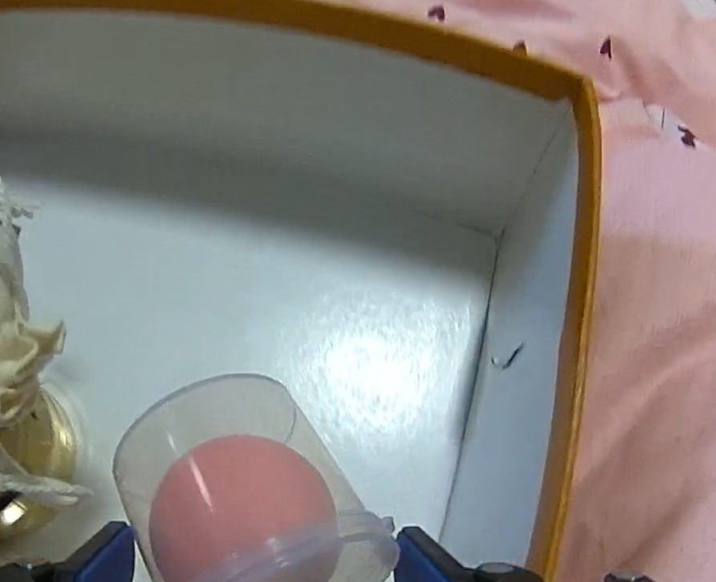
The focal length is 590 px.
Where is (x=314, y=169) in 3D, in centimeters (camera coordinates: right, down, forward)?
(-2.0, -5.9, 28.4)

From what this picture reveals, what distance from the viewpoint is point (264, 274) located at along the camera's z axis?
10.79 inches

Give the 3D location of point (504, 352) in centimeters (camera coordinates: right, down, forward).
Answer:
(5.6, 2.2, 22.1)

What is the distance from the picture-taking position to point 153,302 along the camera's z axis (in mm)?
264

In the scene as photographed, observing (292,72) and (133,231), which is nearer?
(292,72)

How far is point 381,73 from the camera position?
219 mm

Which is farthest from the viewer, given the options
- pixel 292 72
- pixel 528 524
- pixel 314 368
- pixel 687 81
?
pixel 687 81

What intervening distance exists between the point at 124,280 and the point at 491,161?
6.84 inches

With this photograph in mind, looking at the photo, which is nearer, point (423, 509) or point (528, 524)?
point (528, 524)

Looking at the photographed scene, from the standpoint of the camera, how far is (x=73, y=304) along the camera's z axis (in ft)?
0.853

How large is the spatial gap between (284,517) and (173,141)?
226mm

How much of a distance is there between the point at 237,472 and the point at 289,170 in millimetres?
194

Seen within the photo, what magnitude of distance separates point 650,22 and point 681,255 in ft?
0.898

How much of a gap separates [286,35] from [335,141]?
0.061 metres

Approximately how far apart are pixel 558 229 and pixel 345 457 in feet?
0.413

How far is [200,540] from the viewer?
4.36 inches

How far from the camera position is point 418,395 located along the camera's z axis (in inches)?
10.10

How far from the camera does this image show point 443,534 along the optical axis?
22.8 centimetres

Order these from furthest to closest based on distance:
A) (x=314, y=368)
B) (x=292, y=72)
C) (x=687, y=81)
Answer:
(x=687, y=81), (x=314, y=368), (x=292, y=72)

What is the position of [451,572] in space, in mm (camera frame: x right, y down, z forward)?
(18, 50, 99)

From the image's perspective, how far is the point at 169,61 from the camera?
233 mm

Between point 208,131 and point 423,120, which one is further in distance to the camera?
point 208,131

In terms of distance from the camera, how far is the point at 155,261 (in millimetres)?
273
